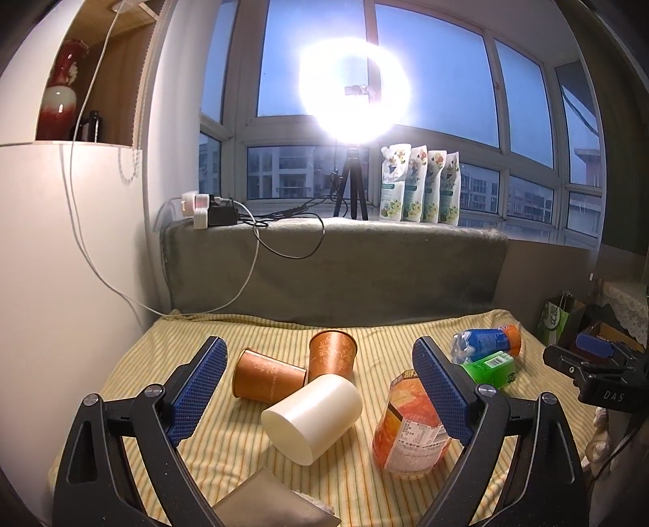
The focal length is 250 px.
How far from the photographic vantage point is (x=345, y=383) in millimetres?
253

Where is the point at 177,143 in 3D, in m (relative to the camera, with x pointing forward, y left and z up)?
(0.553, 0.400, 0.354)

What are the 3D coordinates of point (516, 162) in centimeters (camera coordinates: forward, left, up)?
(114.2, -128.7, 70.1)

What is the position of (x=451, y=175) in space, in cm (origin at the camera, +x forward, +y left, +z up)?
(63.6, -39.3, 28.1)

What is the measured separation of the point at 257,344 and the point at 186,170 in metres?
0.563

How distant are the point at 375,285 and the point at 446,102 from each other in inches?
51.38

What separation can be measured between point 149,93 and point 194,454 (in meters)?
0.694

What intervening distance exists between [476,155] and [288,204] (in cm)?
113.9

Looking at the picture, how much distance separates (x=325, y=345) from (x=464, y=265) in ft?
1.331

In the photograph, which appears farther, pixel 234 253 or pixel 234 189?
pixel 234 189

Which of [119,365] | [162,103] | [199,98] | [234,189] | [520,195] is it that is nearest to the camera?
[119,365]

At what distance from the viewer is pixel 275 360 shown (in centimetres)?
29.9

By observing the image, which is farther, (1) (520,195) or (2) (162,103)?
(1) (520,195)

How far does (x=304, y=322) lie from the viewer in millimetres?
527

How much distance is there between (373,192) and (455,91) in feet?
2.879

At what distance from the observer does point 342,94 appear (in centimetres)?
57.0

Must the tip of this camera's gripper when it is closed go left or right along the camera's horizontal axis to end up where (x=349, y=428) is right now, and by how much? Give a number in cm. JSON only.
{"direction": "right", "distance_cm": 3.3}

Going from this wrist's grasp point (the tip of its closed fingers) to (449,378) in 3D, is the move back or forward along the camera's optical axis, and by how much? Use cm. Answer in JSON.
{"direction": "back", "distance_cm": 5.7}

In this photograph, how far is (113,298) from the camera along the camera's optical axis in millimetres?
361

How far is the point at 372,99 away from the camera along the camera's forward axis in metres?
0.566

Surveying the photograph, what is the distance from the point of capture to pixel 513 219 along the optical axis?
1255 mm

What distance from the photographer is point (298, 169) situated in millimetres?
1200

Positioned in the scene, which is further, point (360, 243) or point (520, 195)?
point (520, 195)

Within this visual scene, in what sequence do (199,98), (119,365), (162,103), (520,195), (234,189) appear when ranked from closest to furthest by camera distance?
(119,365) → (162,103) → (199,98) → (234,189) → (520,195)

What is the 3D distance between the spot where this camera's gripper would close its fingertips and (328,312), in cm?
40.2

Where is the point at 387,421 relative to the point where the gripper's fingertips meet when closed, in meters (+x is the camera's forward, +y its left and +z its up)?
(0.058, -0.061, -0.102)

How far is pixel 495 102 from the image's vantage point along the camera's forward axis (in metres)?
1.055
